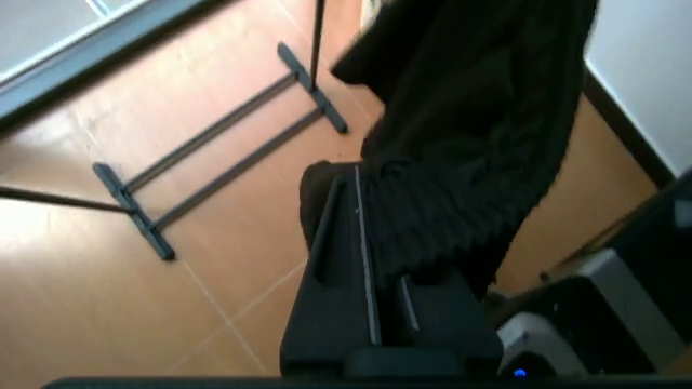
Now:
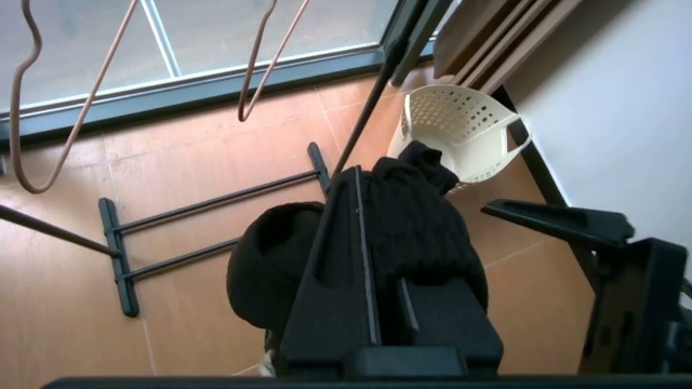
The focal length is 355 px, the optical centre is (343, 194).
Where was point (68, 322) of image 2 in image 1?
[118, 280]
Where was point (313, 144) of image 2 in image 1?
[281, 45]
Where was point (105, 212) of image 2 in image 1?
[104, 176]
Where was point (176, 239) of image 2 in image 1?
[182, 180]
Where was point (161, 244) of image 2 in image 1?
[170, 190]
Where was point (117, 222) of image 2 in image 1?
[119, 182]
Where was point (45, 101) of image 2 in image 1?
out of view
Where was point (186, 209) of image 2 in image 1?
[179, 149]
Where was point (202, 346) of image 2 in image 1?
[243, 266]
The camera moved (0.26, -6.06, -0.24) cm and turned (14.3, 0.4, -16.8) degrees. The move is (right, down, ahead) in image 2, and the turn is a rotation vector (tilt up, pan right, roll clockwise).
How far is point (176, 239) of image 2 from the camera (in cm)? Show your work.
Same point in image 1: (182, 180)
Lens distortion: small
With the camera's turn undone = (182, 180) rotated by (-14.3, -0.4, 16.8) degrees = (176, 221)
Shift in y = 221 − 239 = -18 px
Pixels from centre = 221 − 194 = 27 px
Depth = (focal length × move down − pixels from centre × move ahead) ÷ shift = (355 × (-6.06) − 27 × (-0.24)) ÷ (-18) = (-2151.3 − (-6.48)) ÷ (-18) = -2144.82 ÷ (-18) = 119.2 cm
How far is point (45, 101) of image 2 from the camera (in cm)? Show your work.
Same point in image 1: out of view, so can't triangulate
Estimated depth ≈ 120.1 cm
